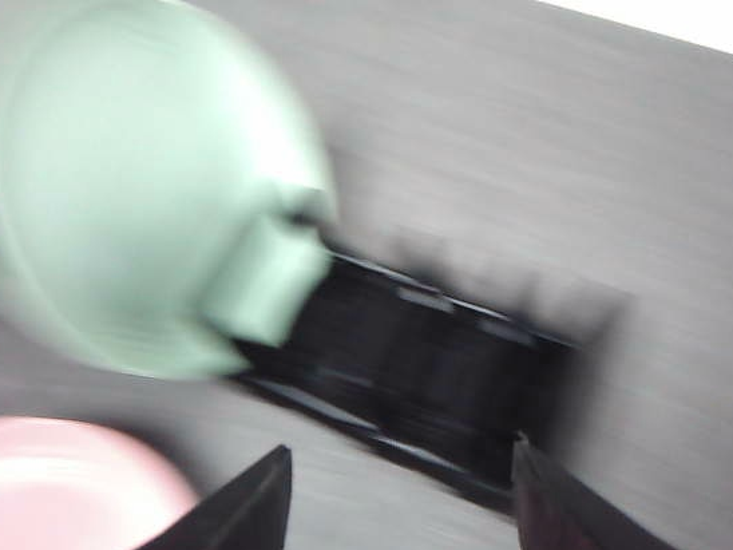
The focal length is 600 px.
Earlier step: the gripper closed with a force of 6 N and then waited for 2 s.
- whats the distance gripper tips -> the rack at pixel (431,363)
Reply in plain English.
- 24.2 cm, roughly.
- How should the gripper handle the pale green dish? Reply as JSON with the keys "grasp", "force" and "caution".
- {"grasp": "pinch the exposed rim", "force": "gentle", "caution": "lift slowly so it does not catch on the black holder"}
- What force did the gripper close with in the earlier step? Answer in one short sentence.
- The gripper closed with a force of 6 N.
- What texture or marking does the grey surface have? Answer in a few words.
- Fine streaks, like wood grain
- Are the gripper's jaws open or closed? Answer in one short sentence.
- The gripper's jaws are open, with a gap between them.
